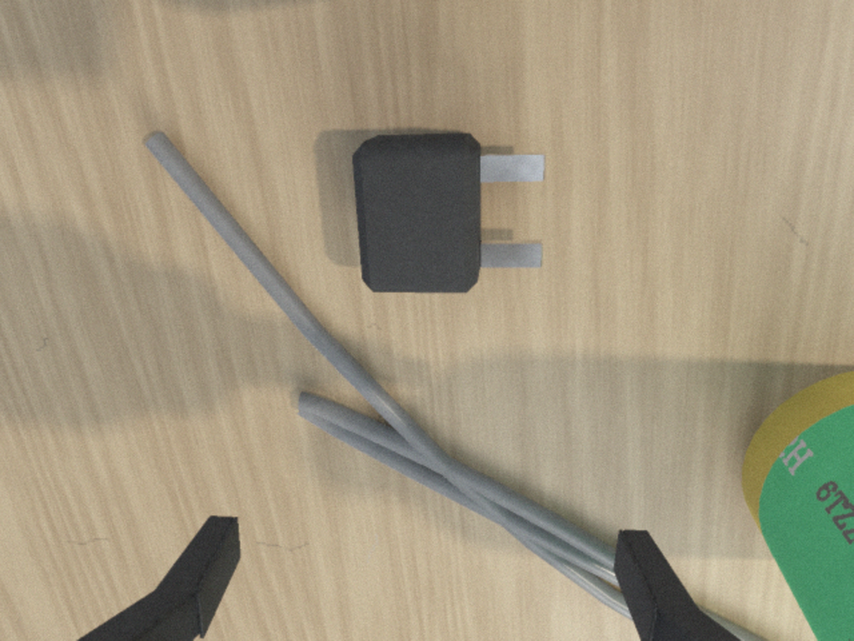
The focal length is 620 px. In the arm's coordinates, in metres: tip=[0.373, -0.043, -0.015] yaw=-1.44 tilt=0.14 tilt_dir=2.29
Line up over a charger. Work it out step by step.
Charger: at (434, 211)
Spot straight below the gripper: (460, 370)
Gap right in the picture ~ -0.007 m
Gap up in the picture ~ 0.053 m
Picture right, in the arm's axes = (cos(yaw), sin(yaw)) = (cos(-1.44), sin(-1.44)) = (0.130, -0.991)
Picture up, in the arm's axes = (-sin(yaw), cos(yaw)) = (0.991, 0.130)
Move = gap right * picture right + gap up * picture up = -0.007 * (0.130, -0.991) + 0.053 * (0.991, 0.130) = (0.052, 0.014) m
Goal = tip + move = (0.373, -0.043) + (0.052, 0.014) = (0.425, -0.029) m
Distance to move = sqrt(0.052**2 + 0.014**2) = 0.054 m
Lined up already (within 0.02 m)? 0.054 >= 0.02, so no
